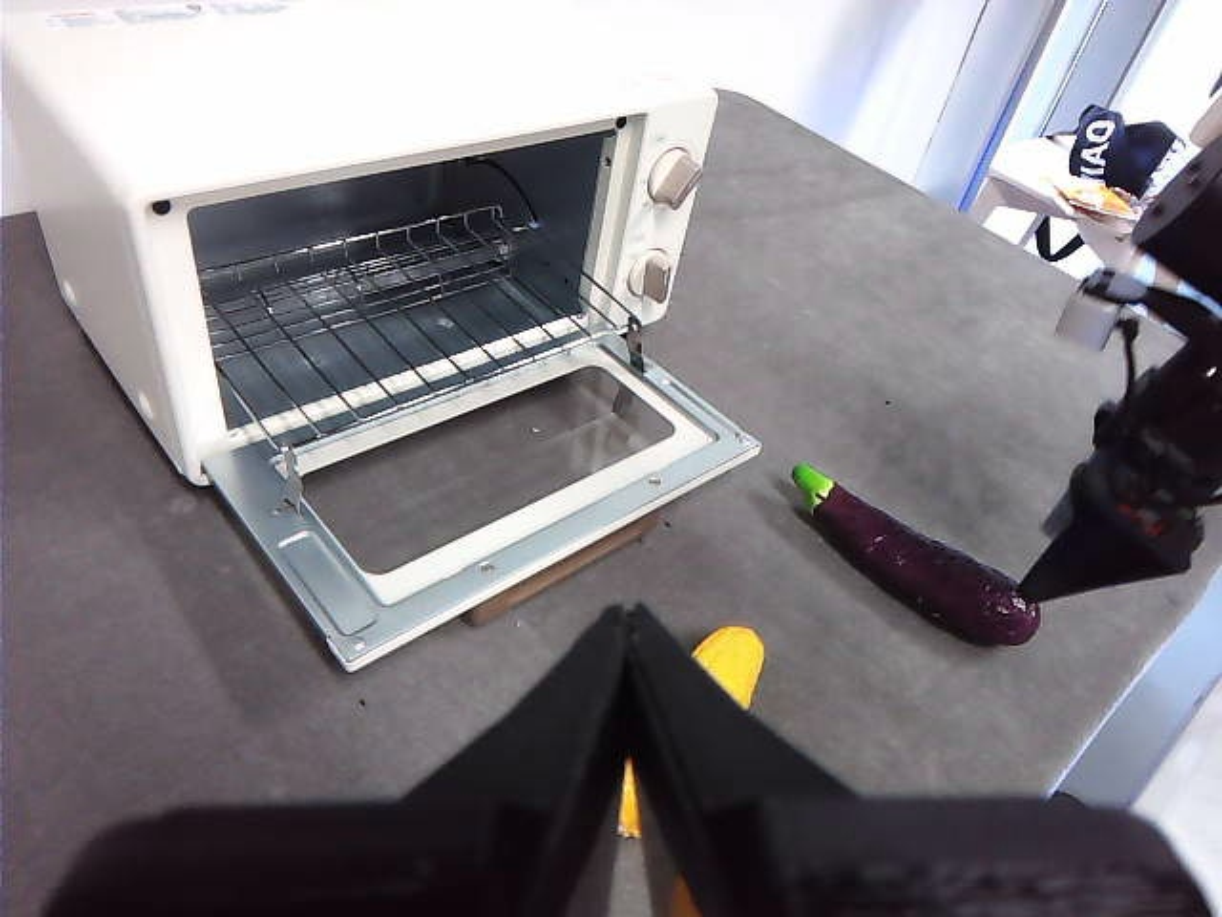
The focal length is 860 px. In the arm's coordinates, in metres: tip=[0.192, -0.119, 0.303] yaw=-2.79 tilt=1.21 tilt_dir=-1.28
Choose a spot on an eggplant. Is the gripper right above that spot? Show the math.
Eggplant: pixel (965, 597)
Spot straight below the gripper: below the picture
Gap right in the picture ≈ 0.243 m
Gap up in the picture ≈ 0.260 m
Picture right, in the arm's axes = (cos(yaw), sin(yaw)) = (cos(-2.79), sin(-2.79)) = (-0.939, -0.344)
Picture up, in the arm's axes = (-sin(yaw), cos(yaw)) = (0.344, -0.939)
Move = gap right × picture right + gap up × picture up = 0.243 × (-0.939, -0.344) + 0.260 × (0.344, -0.939) = (-0.139, -0.328) m
New position = tip + move = (0.192, -0.119) + (-0.139, -0.328) = (0.053, -0.447) m
Distance to move = √((-0.139)² + (-0.328)²) = 0.356 m
Lined up (within 0.02 m)? 0.356 ≥ 0.02, so no
